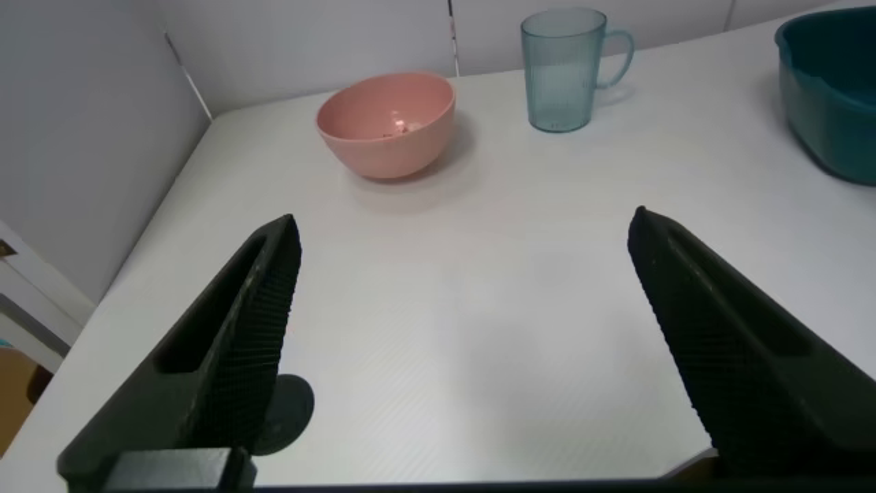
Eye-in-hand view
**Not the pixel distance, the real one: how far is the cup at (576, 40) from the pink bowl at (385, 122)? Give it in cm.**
Close to 22.6cm.

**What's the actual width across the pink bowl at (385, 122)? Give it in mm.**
Just about 144mm.

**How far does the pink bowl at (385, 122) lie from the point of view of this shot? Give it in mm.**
It's roughly 525mm from the lens.

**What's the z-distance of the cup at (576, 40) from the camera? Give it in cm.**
I'd say 41.6cm.

